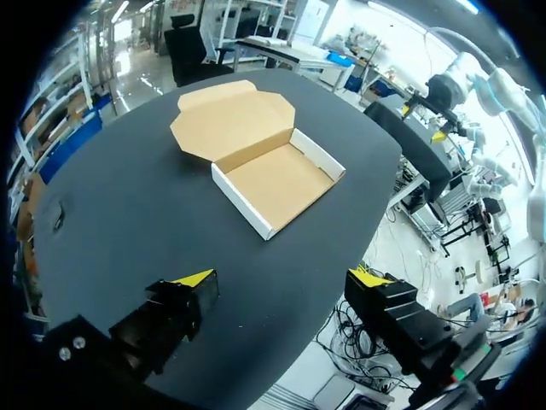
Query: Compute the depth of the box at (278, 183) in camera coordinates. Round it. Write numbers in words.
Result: thirty-two centimetres
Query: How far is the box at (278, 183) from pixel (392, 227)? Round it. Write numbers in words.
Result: one hundred forty-six centimetres
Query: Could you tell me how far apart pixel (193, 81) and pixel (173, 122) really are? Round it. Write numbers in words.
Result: one hundred thirty-nine centimetres
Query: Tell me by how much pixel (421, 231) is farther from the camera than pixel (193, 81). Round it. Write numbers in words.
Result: thirty centimetres
